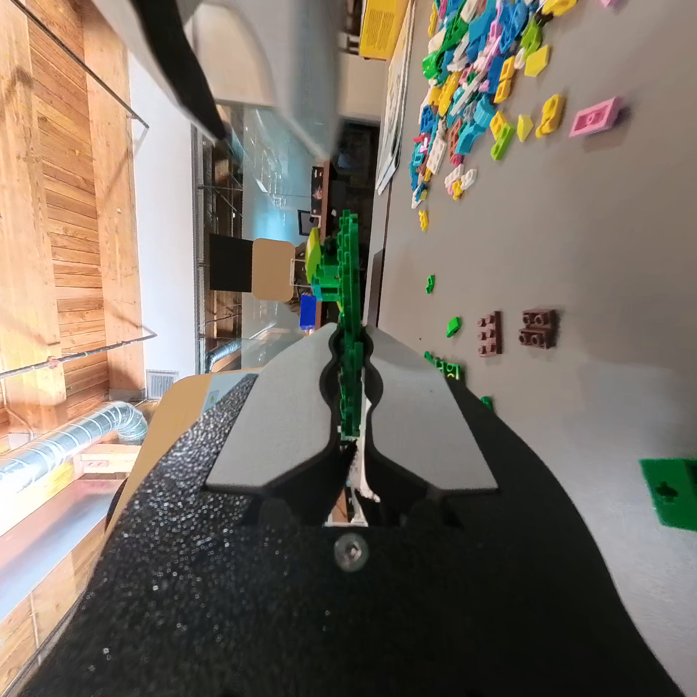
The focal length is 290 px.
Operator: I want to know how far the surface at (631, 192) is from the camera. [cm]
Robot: 9.5 centimeters
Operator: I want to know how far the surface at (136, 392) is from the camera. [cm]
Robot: 380.0 centimeters
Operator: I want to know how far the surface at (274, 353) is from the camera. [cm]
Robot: 403.6 centimeters
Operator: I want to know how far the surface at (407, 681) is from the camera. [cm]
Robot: 3.7 centimeters
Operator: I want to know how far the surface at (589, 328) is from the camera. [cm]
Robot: 10.7 centimeters
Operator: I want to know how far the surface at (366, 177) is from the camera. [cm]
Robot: 385.9 centimeters
